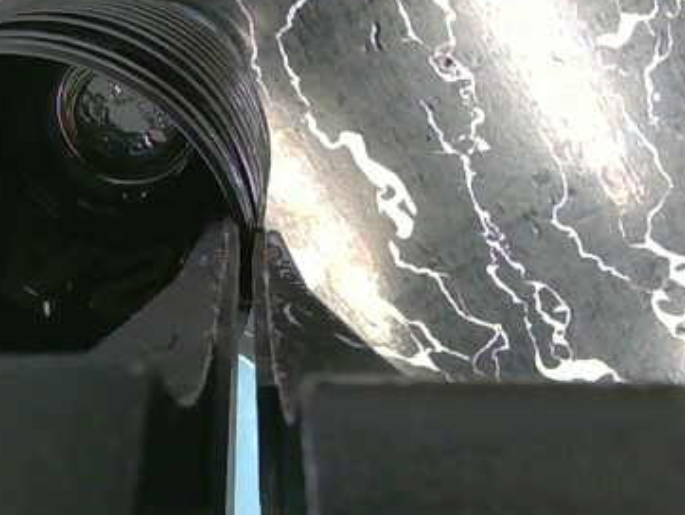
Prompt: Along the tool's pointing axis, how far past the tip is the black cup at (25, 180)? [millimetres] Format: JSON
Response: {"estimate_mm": 54}

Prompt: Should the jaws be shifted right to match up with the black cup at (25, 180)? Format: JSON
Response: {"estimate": false}

